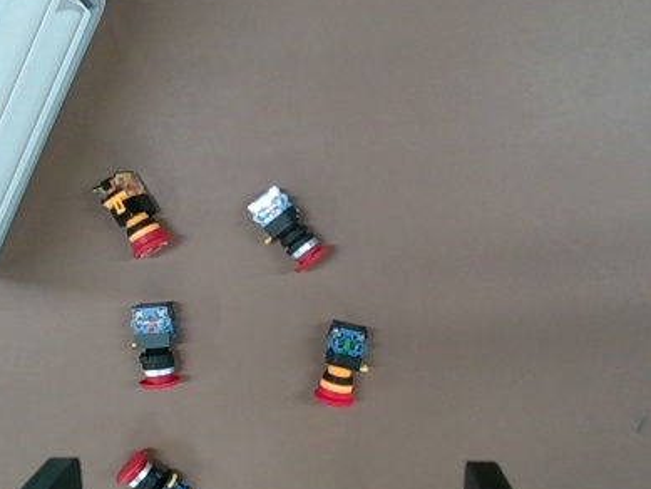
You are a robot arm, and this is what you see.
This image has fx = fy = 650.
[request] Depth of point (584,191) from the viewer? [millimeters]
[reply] Maybe 614 millimeters.
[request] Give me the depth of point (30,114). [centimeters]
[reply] Maybe 56.3 centimeters.
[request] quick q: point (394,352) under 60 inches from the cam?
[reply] yes
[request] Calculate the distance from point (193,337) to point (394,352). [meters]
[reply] roughly 0.194 meters
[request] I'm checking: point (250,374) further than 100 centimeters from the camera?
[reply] no
